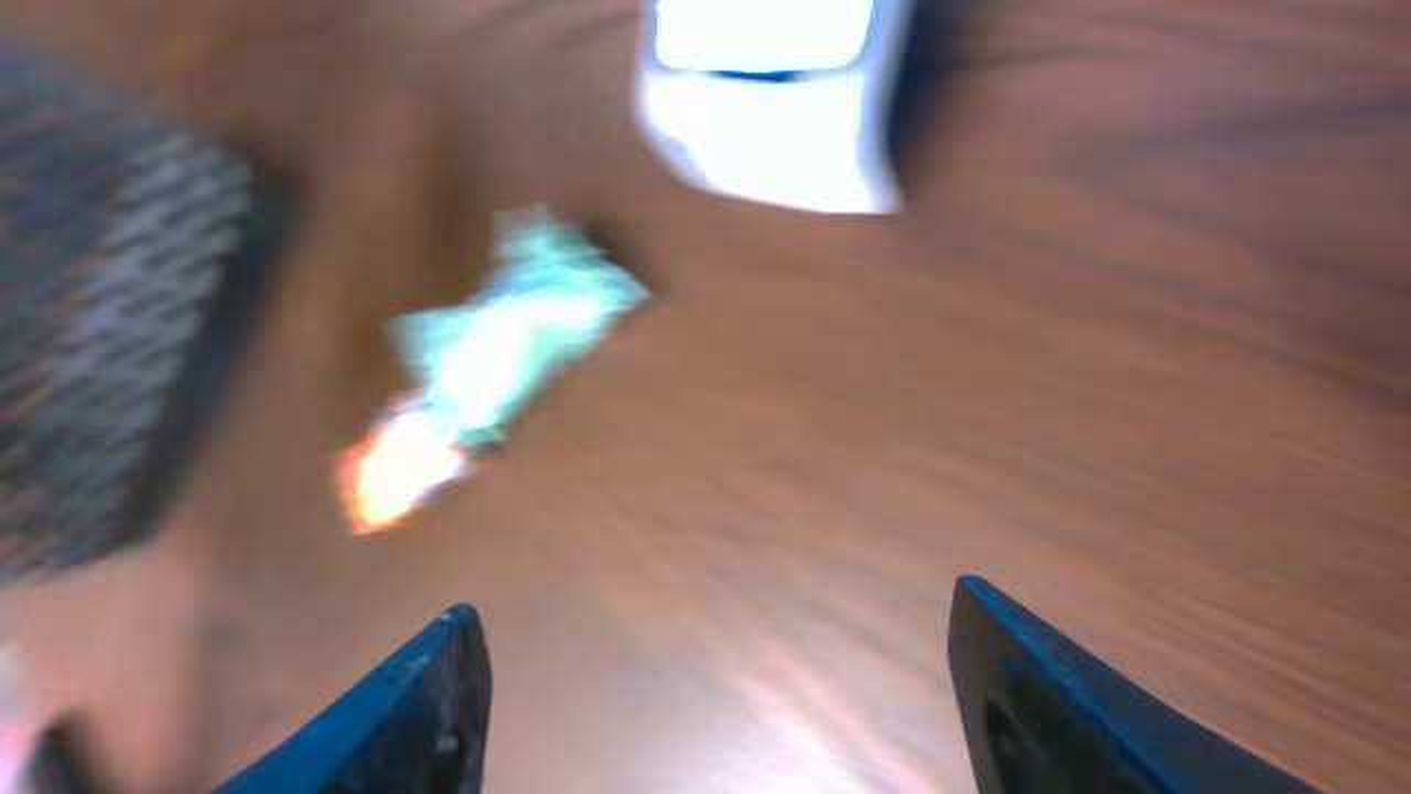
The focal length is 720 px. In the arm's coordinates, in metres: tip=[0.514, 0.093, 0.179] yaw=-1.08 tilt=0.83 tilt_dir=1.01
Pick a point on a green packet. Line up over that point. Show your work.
Green packet: pixel (481, 349)
Going straight down, the gripper lands at: (955, 617)
Gap right in the picture ≈ -0.208 m
Gap up in the picture ≈ 0.124 m
Picture right, in the arm's axes = (cos(yaw), sin(yaw)) = (cos(-1.08), sin(-1.08)) = (0.471, -0.882)
Picture up, in the arm's axes = (-sin(yaw), cos(yaw)) = (0.882, 0.471)
Move = gap right · picture right + gap up · picture up = -0.208 · (0.471, -0.882) + 0.124 · (0.882, 0.471) = (0.011, 0.242) m
Goal = tip + move = (0.514, 0.093) + (0.011, 0.242) = (0.525, 0.335) m
Distance to move = √(0.011² + 0.242²) = 0.242 m
Lined up to begin with (within 0.02 m)? 0.242 ≥ 0.02, so no
